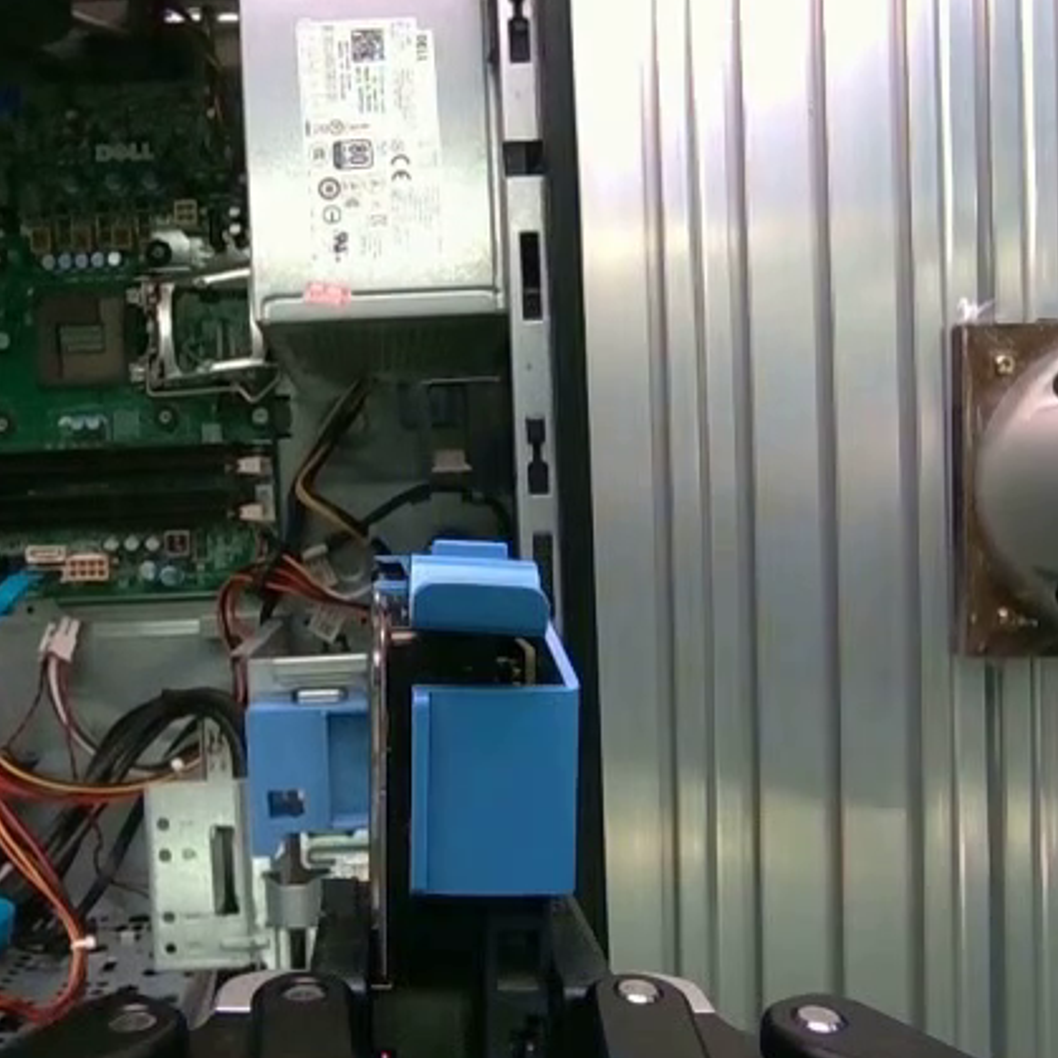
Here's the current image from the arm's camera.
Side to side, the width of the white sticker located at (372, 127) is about 4.1 cm.
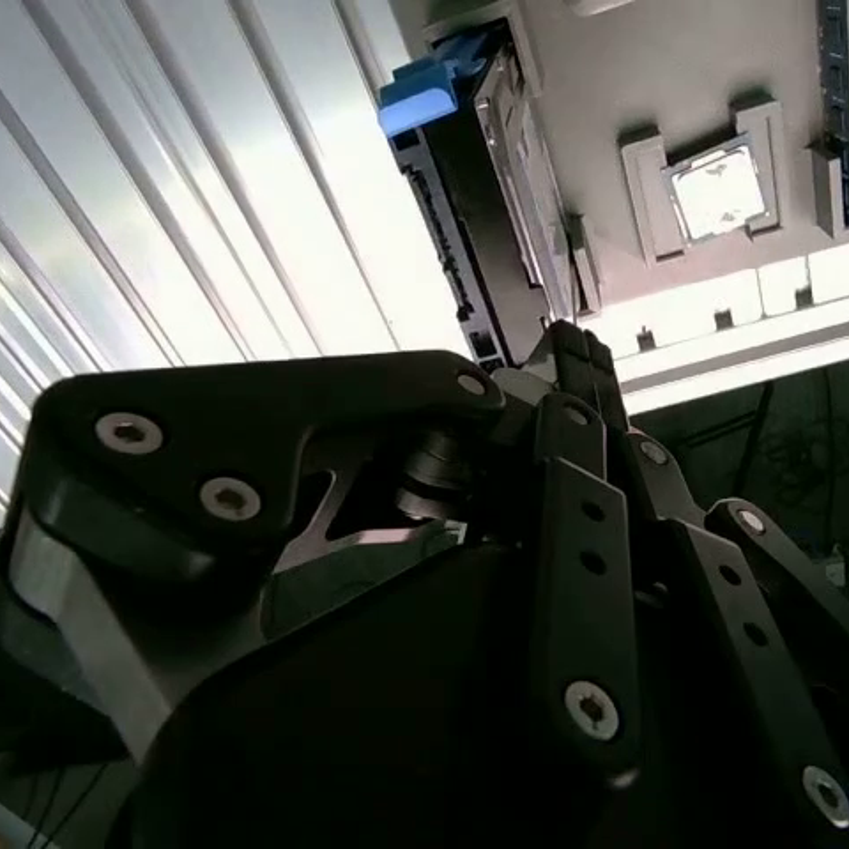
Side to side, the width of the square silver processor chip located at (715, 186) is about 3.5 cm.
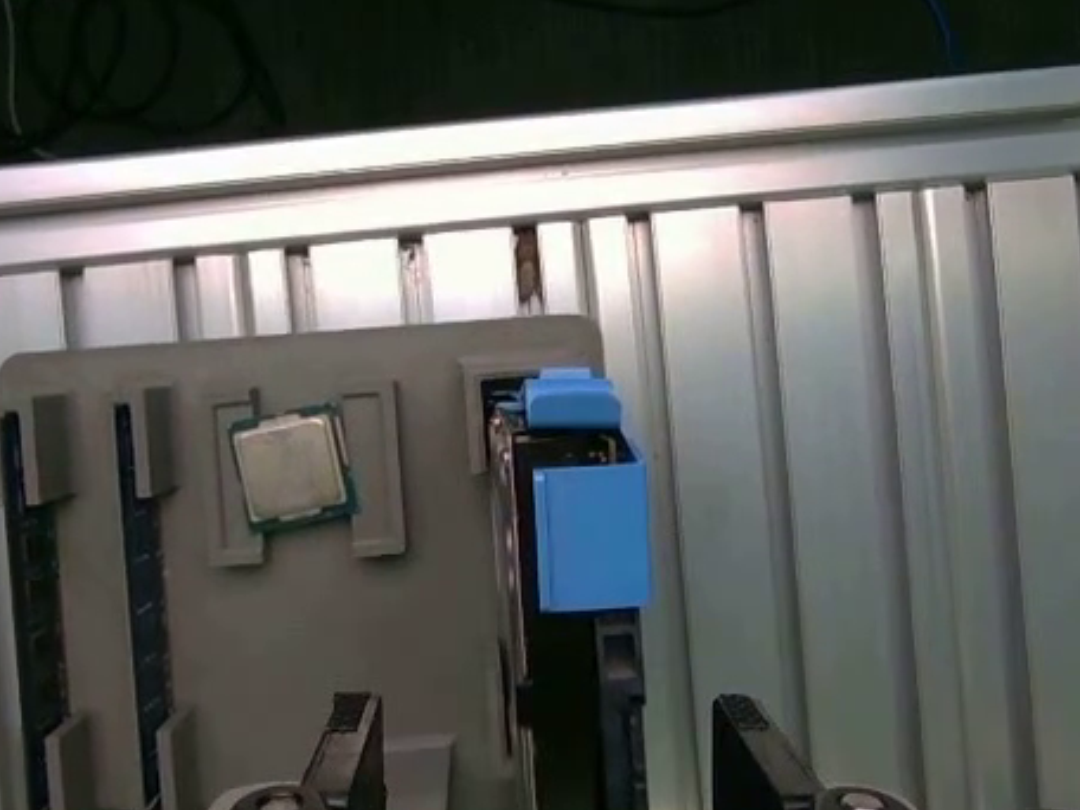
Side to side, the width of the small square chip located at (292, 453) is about 3.5 cm.
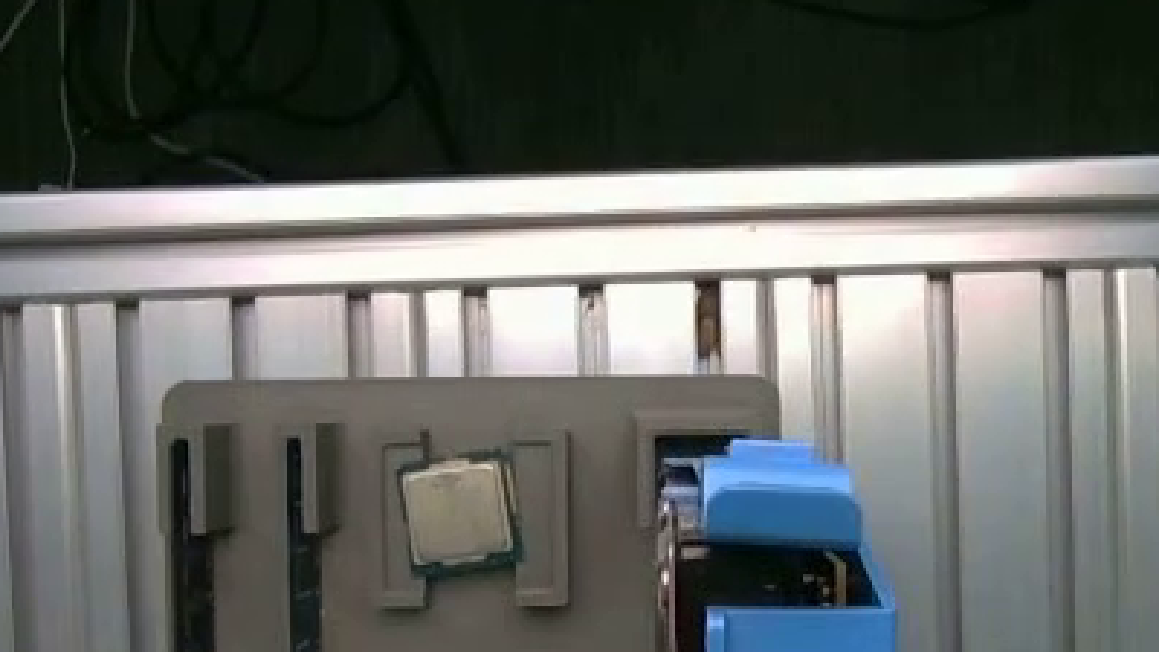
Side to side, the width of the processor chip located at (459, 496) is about 3.5 cm.
